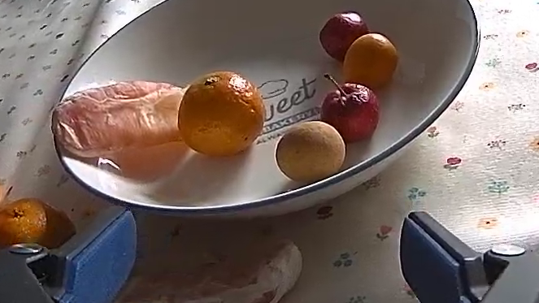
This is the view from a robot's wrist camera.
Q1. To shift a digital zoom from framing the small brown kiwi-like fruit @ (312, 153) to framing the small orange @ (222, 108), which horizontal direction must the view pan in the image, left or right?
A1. left

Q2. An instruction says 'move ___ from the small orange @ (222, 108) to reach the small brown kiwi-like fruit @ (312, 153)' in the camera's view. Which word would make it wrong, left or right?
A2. left

